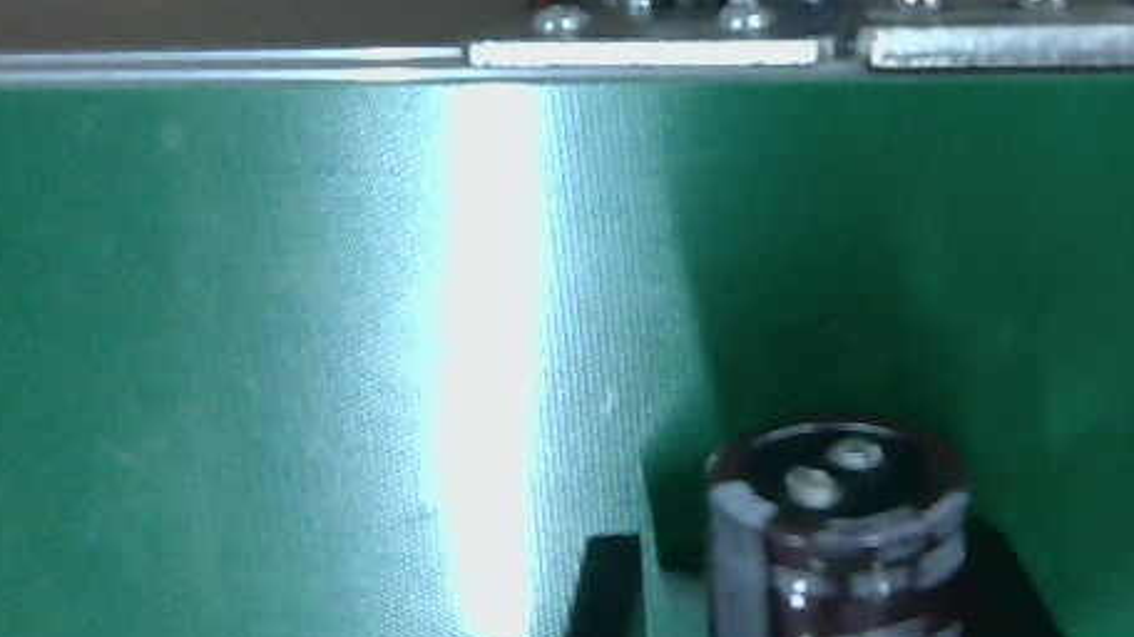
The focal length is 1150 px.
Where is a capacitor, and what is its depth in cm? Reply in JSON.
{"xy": [834, 516], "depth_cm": 12.5}
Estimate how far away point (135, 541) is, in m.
0.180
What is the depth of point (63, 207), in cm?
16.8
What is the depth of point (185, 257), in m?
0.166
